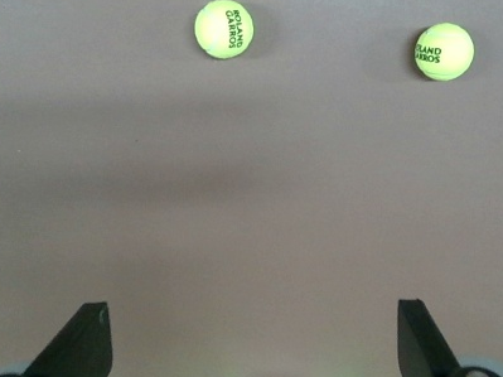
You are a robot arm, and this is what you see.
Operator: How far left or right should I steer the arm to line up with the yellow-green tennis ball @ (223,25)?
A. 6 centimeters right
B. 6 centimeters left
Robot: B.
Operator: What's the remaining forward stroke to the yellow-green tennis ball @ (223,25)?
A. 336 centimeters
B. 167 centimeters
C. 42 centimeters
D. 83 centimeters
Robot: C.
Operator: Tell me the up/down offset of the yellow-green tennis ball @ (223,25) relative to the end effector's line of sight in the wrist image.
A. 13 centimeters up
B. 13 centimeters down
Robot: A.
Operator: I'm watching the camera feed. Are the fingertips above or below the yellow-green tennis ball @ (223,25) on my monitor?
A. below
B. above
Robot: A.
